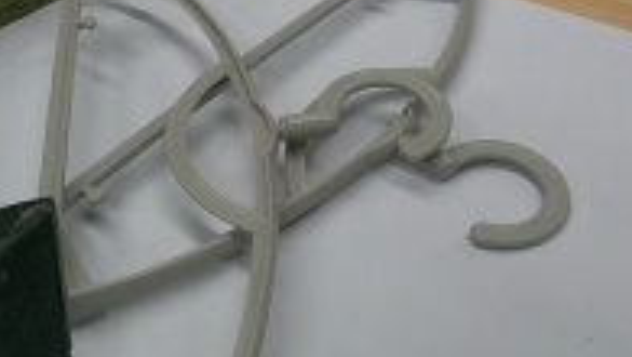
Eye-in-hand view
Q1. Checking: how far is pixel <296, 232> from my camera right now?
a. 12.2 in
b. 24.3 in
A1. a

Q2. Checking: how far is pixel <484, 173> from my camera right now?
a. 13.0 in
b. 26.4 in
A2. a

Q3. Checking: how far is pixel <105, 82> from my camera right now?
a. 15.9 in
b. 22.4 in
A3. a

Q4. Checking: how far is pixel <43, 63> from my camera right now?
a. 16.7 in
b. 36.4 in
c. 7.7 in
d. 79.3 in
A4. a

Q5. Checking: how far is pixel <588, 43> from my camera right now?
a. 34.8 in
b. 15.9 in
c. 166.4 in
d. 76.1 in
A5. b

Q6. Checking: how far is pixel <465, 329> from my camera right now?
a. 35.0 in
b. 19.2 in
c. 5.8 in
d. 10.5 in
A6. d

